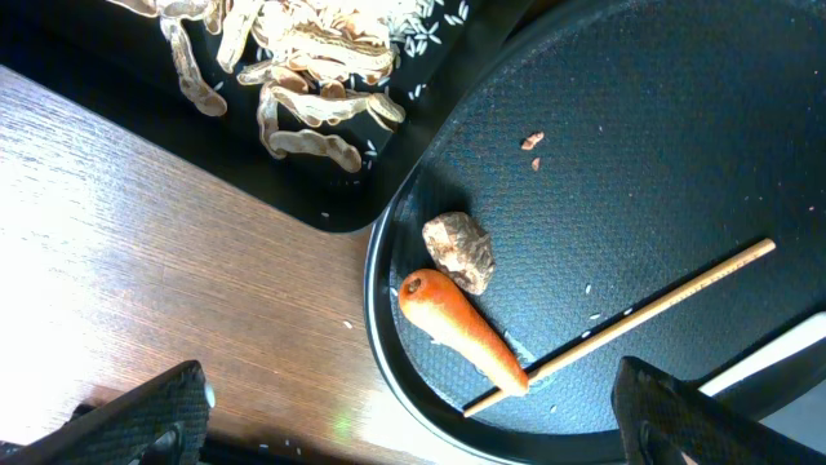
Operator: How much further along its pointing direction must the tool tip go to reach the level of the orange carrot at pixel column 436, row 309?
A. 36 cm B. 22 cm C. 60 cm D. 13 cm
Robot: D. 13 cm
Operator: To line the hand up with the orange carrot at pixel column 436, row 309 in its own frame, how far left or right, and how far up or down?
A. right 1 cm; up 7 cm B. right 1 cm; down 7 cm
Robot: B. right 1 cm; down 7 cm
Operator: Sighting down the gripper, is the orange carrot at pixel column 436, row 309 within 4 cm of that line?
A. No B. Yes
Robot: A. No
